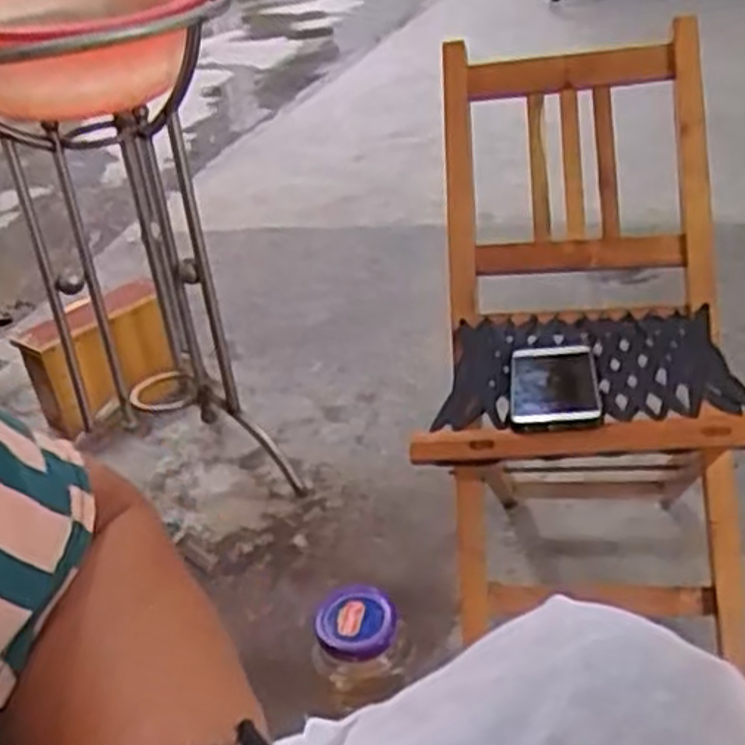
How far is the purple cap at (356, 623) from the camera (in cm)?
83.3
